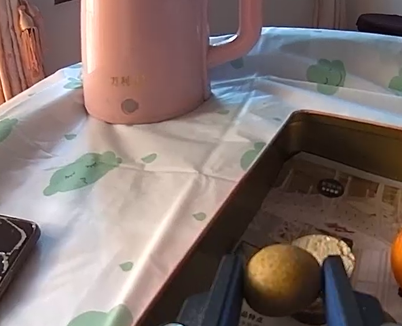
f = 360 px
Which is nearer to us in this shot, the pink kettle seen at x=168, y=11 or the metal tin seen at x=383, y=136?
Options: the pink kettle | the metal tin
the metal tin
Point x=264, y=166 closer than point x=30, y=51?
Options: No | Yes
Yes
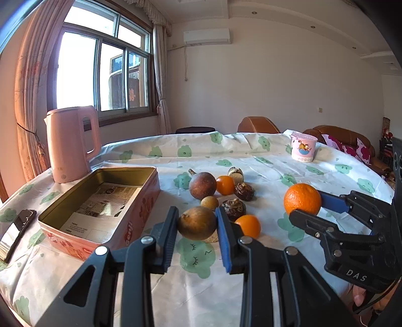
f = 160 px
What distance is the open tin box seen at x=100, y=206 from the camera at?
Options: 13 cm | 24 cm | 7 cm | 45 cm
24 cm
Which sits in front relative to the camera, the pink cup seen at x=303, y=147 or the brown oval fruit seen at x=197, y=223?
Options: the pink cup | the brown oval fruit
the brown oval fruit
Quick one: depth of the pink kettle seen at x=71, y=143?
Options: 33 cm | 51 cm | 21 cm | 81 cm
33 cm
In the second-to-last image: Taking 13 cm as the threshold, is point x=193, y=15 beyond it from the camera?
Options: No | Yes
Yes
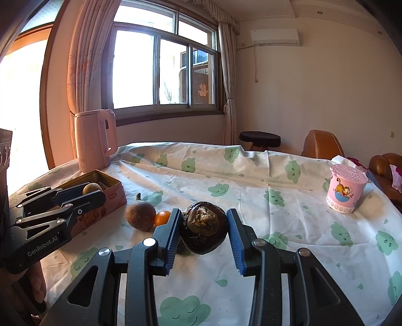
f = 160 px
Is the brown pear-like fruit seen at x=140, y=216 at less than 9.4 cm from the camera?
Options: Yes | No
No
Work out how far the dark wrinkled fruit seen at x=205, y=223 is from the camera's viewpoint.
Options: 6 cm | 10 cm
10 cm
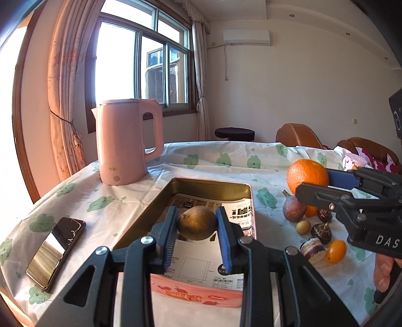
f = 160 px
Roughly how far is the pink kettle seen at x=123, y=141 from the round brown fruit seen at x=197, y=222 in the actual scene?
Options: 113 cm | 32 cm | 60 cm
32 cm
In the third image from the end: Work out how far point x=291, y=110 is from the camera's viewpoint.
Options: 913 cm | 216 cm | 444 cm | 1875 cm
216 cm
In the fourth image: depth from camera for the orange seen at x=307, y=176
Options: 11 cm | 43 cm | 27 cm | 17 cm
11 cm
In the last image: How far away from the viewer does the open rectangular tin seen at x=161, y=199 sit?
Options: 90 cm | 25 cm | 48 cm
25 cm
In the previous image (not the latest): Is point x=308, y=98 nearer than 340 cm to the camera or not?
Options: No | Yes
Yes
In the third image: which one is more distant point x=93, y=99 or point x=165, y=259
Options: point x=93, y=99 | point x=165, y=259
point x=93, y=99
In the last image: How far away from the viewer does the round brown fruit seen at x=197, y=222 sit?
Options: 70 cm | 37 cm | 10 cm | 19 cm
10 cm
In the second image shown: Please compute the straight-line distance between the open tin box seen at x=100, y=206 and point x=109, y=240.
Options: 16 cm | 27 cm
16 cm
